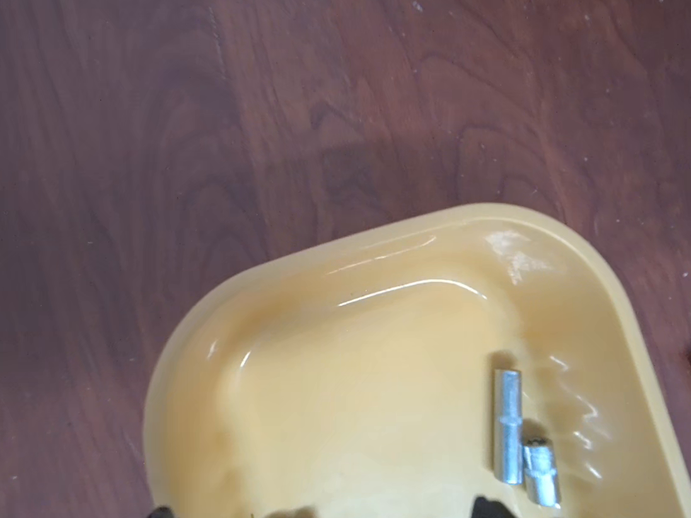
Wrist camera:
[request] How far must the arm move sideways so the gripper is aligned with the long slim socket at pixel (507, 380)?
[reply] 8.0 cm right
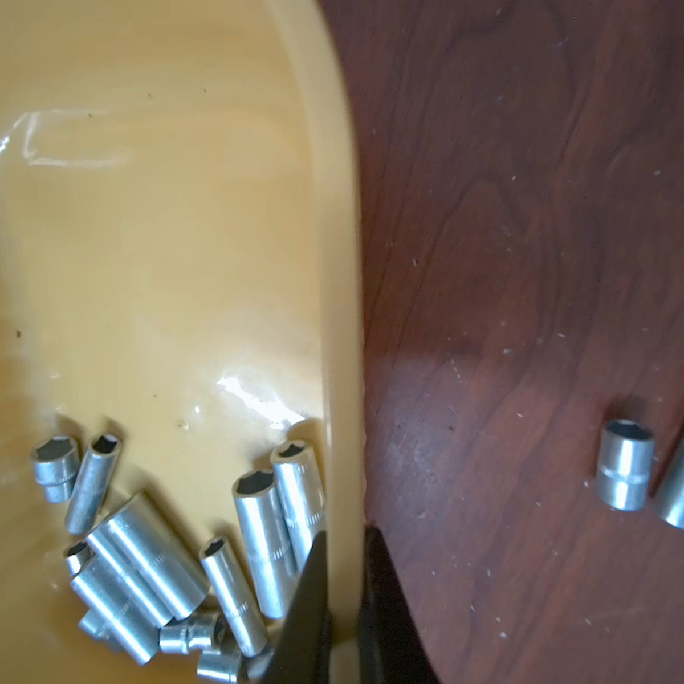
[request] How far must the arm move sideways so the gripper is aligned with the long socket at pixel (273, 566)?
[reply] 3.1 cm left
